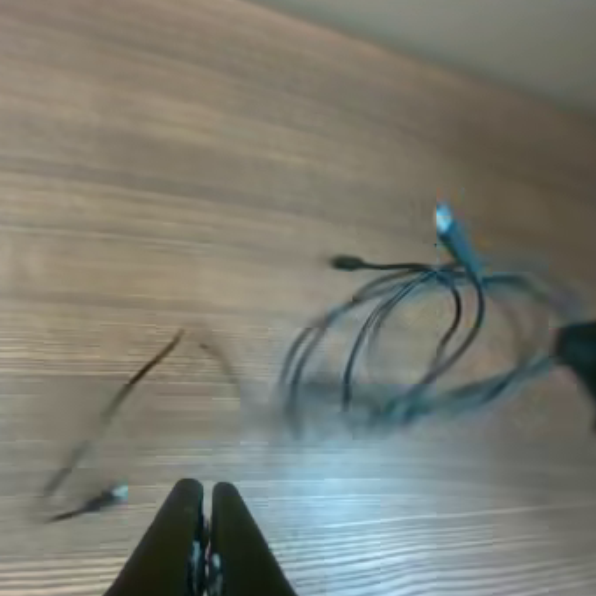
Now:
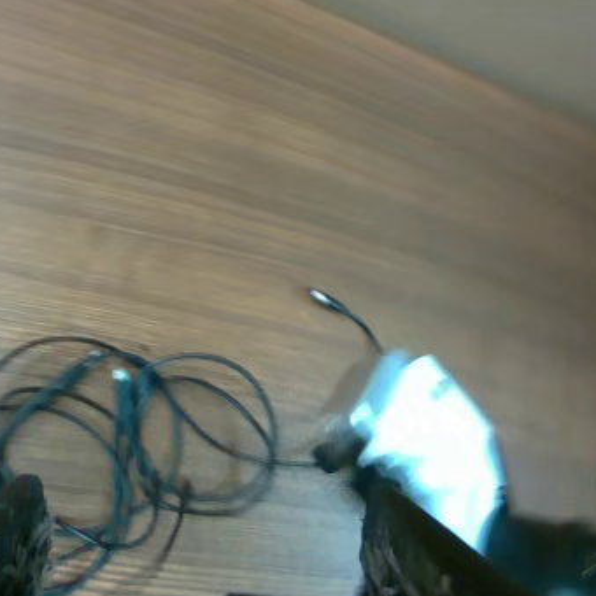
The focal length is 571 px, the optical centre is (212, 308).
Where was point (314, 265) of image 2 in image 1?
[213, 239]
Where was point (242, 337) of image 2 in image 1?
[149, 321]
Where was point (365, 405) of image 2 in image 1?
moved
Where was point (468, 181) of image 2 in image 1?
[353, 137]
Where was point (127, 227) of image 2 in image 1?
[11, 225]
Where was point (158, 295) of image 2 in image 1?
[55, 291]
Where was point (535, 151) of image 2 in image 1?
[412, 101]
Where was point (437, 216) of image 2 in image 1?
[327, 175]
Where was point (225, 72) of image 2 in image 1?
[94, 54]
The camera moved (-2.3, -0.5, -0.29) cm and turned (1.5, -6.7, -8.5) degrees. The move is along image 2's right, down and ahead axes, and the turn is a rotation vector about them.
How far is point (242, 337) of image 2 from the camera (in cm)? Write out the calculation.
In image 1: (149, 321)
Lens distortion: small
With the camera's turn undone = (149, 321) rotated by (-1.5, 6.7, 8.5) degrees = (213, 331)
Parallax in x = 213 - 242 = -29 px
Pixels from centre = 213 - 212 = 1 px
Depth = (focal length * move right - pixels from centre * move ahead) / parallax = (571 * (-2.3) - 1 * (-0.29)) / (-29) = (-1313.3 - (-0.29)) / (-29) = -1313.01 / (-29) = 45.3 cm
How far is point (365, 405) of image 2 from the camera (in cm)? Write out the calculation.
In image 1: it moved, so can't triangulate
Estimated depth ≈ 20.1 cm
